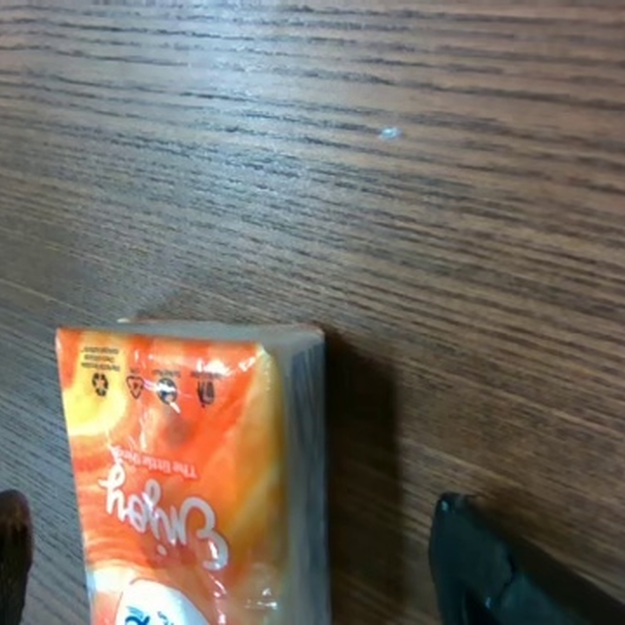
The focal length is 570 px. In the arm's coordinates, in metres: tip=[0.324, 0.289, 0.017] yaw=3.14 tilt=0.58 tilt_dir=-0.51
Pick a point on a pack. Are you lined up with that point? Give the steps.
Pack: at (193, 469)
Going straight down, the gripper lands at: (229, 518)
Offset right in the image ≈ -0.007 m
Offset up in the image ≈ 0.007 m
Image right, in the arm's axes = (cos(yaw), sin(yaw)) = (cos(3.14), sin(3.14)) = (-1.000, 0.002)
Image up, in the arm's axes = (-sin(yaw), cos(yaw)) = (-0.002, -1.000)
Move = offset right × image right + offset up × image up = -0.007 × (-1.000, 0.002) + 0.007 × (-0.002, -1.000) = (0.007, -0.007) m
Target = tip + move = (0.324, 0.289) + (0.007, -0.007) = (0.331, 0.282) m
Distance to move = √(0.007² + (-0.007)²) = 0.010 m
Lined up (within 0.02 m)? 0.010 < 0.02, so yes
